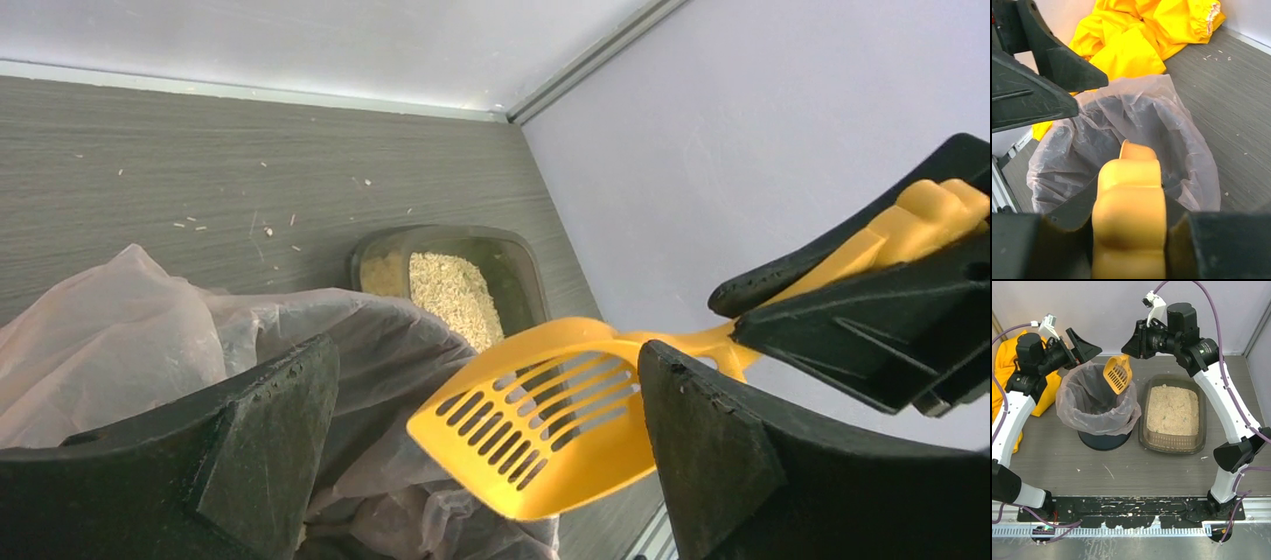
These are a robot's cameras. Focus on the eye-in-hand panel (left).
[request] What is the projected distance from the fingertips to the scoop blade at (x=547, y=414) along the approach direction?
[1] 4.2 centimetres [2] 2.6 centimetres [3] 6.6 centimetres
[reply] 2
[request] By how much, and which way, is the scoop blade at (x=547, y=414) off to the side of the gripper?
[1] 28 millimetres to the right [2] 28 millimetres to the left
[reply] 1
